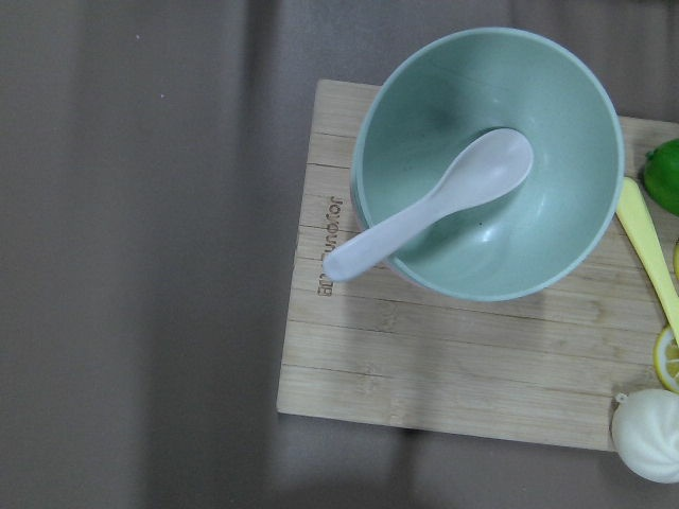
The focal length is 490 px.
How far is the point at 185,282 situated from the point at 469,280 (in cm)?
20.1

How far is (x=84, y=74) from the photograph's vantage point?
363mm

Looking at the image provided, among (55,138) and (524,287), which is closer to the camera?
(524,287)

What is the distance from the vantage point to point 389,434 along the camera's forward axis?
0.349m

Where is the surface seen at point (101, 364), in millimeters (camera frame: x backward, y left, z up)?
(-350, 171, -80)

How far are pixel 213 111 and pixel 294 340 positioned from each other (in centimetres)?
17.8

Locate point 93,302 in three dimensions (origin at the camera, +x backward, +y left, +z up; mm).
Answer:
(-353, 178, -36)

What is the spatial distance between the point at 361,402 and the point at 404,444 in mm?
45

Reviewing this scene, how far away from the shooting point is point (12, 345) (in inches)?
13.80

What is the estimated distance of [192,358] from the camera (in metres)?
0.351

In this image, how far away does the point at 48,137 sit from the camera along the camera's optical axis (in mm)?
360

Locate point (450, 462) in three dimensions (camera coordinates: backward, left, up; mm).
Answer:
(-348, -78, -149)

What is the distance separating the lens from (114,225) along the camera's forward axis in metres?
0.356

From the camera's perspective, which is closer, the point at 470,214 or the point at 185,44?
the point at 470,214

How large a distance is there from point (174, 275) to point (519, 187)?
24.1cm

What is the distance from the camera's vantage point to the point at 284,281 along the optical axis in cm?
35.5

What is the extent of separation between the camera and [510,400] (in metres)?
0.345

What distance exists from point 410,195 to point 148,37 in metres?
0.236

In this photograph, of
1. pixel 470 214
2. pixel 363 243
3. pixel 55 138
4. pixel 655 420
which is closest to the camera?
pixel 363 243

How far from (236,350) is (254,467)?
8.3 cm

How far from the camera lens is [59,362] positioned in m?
0.350

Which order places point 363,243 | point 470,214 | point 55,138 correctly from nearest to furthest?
point 363,243
point 470,214
point 55,138
